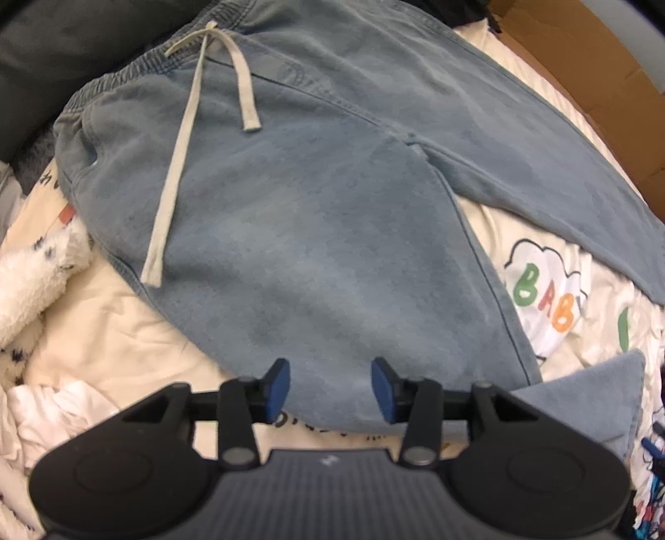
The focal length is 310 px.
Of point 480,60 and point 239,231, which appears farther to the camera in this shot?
point 480,60

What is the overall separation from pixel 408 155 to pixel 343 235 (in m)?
0.103

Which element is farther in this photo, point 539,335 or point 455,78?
point 455,78

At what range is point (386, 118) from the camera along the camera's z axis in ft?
0.885

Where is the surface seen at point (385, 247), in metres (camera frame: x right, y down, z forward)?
(0.044, -0.032, 0.243)

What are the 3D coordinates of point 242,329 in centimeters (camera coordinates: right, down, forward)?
(-6.4, 3.0, 21.2)

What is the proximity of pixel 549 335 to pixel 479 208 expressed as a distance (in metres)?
0.155

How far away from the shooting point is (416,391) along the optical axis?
9.7 cm

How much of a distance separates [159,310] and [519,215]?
1.195 ft

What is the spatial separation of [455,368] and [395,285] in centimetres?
8.5

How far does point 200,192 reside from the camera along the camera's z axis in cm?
21.9

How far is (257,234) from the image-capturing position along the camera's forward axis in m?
0.228

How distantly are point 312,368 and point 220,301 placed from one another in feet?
0.270

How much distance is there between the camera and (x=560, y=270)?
11.24 inches

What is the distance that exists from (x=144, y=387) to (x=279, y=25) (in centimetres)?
41.8

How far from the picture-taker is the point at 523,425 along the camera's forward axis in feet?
0.201

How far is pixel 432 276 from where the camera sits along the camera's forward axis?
0.794 feet

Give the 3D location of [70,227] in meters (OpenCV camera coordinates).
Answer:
(-0.212, -0.048, 0.178)

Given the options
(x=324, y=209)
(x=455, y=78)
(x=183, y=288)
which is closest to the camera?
(x=183, y=288)

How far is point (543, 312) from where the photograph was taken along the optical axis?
10.57 inches

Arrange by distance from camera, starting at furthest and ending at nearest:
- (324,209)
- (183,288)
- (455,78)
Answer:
(455,78) > (324,209) > (183,288)

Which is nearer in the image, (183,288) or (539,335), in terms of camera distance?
(183,288)

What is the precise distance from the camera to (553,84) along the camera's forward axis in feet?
1.429
